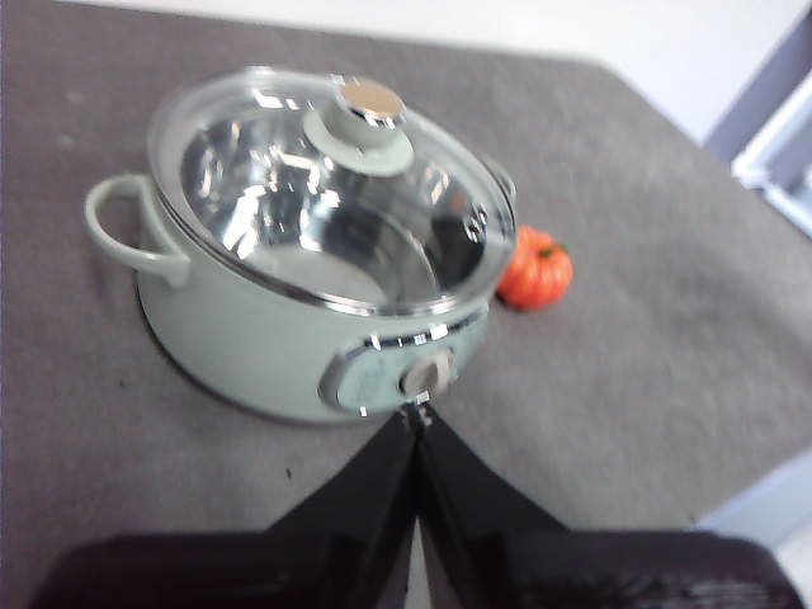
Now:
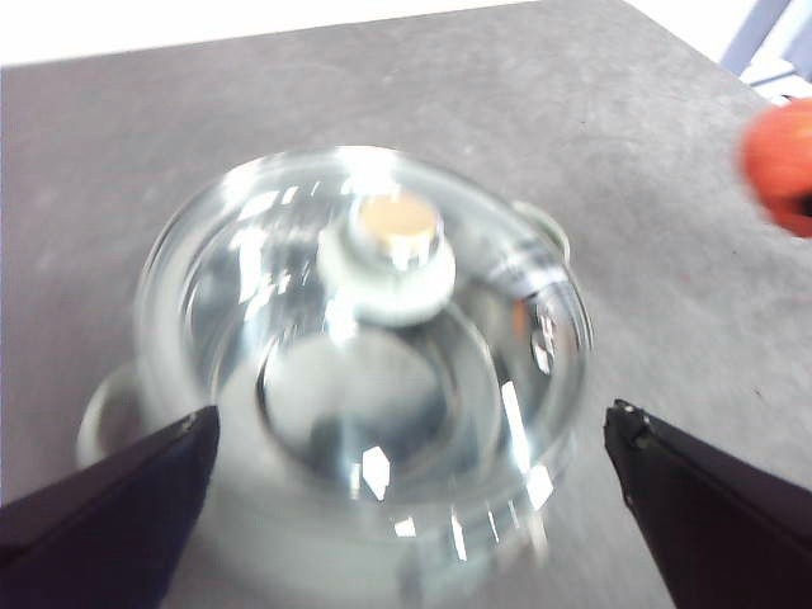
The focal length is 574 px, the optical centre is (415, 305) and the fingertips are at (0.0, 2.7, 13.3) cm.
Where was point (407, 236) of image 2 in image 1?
[377, 112]
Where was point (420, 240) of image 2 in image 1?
[387, 115]
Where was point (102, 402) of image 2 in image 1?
[106, 193]
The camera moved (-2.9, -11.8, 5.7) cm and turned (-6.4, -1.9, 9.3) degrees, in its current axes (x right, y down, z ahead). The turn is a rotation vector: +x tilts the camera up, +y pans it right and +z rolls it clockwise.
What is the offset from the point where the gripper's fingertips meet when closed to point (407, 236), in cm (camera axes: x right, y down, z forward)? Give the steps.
Match in image 1: (377, 112)
Lens distortion: small
Corrected for the turn = (377, 112) rotated by (6.4, 1.9, -9.3) degrees = (357, 46)
Disparity in y = 46 - 236 = -190 px
Pixels from centre = 46 - 305 = -259 px
Depth = (focal length * move down - pixels from centre * move ahead) / disparity = (574 * (-11.8) - (-259) * 5.7) / (-190) = (-6773.2 - (-1476.3)) / (-190) = -5296.9 / (-190) = 27.9 cm
Right of the camera = (x - centre x) * depth / focal length = (407 - 415) * 27.9 / 574 = -0.4 cm
Down from the camera = (y - centre y) * depth / focal length = (236 - 305) * 27.9 / 574 = -3.4 cm
Offset = (right, down, depth) - fingertips = (-0.4, -3.4, 27.9) - (0.0, 2.7, 13.3) = (-0.4, -6.1, 14.6) cm
Between the fingers? no
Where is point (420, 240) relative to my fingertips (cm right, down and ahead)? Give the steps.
Match in image 1: (387, 115)
Lens distortion: small
Corrected for the turn = (387, 115) rotated by (6.4, 1.9, -9.3) degrees = (368, 47)
Disparity in y = 47 - 240 = -193 px
Pixels from centre = 47 - 305 = -258 px
Depth = (focal length * move down - pixels from centre * move ahead) / disparity = (574 * (-11.8) - (-258) * 5.7) / (-193) = (-6773.2 - (-1470.6)) / (-193) = -5302.6 / (-193) = 27.5 cm
Right of the camera = (x - centre x) * depth / focal length = (420 - 415) * 27.5 / 574 = 0.2 cm
Down from the camera = (y - centre y) * depth / focal length = (240 - 305) * 27.5 / 574 = -3.1 cm
Offset = (right, down, depth) - fingertips = (0.2, -3.1, 27.5) - (0.0, 2.7, 13.3) = (0.2, -5.8, 14.2) cm
Between the fingers? no
